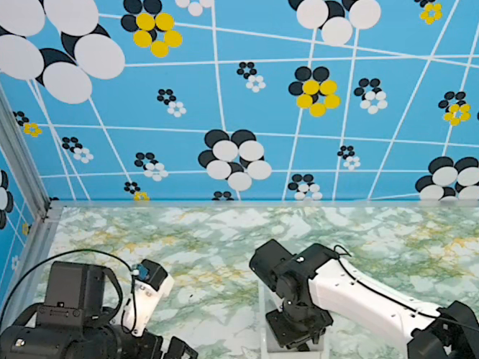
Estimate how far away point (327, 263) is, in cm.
73.1
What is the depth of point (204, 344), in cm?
99.8
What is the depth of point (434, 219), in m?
1.194
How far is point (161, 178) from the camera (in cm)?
122.0
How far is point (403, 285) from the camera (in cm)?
108.4
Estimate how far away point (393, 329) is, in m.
0.628
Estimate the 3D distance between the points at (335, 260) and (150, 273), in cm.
25.1
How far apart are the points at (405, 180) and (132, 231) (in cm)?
63.5
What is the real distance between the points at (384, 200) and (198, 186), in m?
0.440
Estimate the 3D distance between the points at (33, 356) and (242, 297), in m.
0.595
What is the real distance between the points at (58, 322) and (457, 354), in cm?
46.8
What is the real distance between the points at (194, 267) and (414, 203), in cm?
55.0
